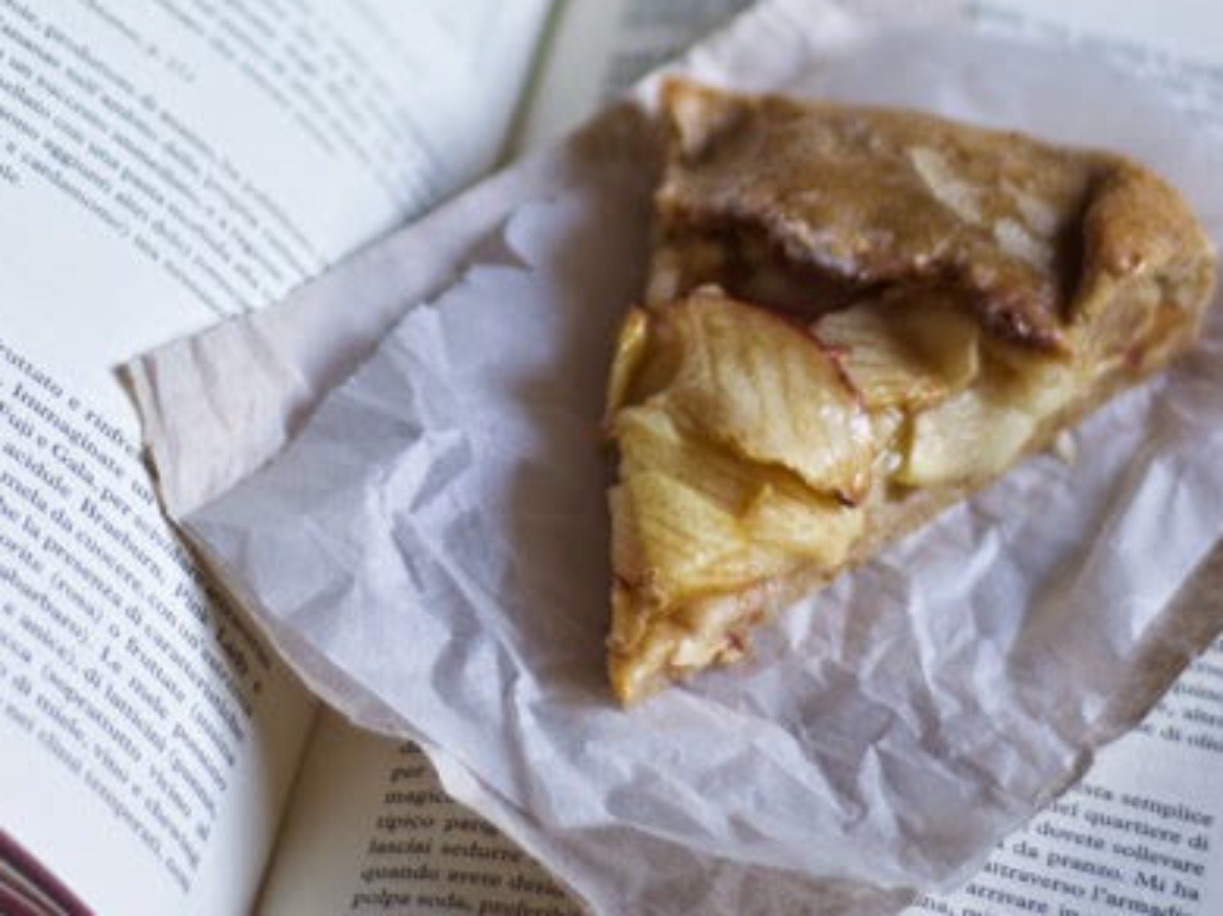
Query: Estimate the camera's range to the baked pastry crust at x=860, y=343.
Result: 599 millimetres
Query: Estimate the camera's range to the point at x=158, y=785.
Result: 570 millimetres
Query: Estimate the camera's range to the point at x=995, y=17.
Result: 666 millimetres
Query: Estimate the camera's range to the point at x=1161, y=525.
Result: 592 millimetres
Query: Estimate the camera's range to the point at x=829, y=465.
Result: 581 millimetres
Query: In three-dimensional space, how far apart are the baked pastry crust at x=860, y=343 and the point at x=995, y=17?
Result: 87 millimetres
Query: How far is the point at x=829, y=465 from the point at x=158, y=785?
Result: 103 millimetres
